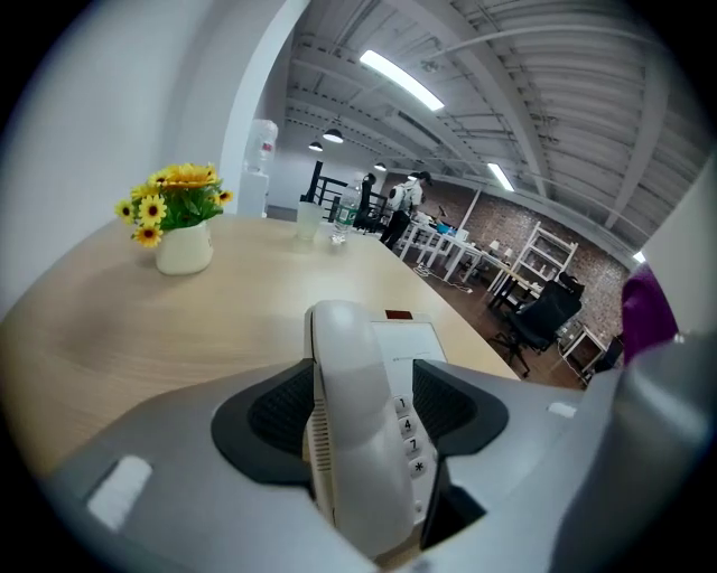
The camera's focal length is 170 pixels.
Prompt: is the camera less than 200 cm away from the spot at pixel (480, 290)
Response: nope

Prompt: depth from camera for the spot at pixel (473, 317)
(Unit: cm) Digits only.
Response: 225.4

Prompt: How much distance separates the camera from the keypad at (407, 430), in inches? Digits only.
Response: 4.4

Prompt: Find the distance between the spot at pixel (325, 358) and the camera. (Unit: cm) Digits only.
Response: 10.6

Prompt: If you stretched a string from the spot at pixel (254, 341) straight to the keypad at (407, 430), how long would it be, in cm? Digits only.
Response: 18.6

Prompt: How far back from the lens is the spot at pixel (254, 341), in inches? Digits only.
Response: 7.0

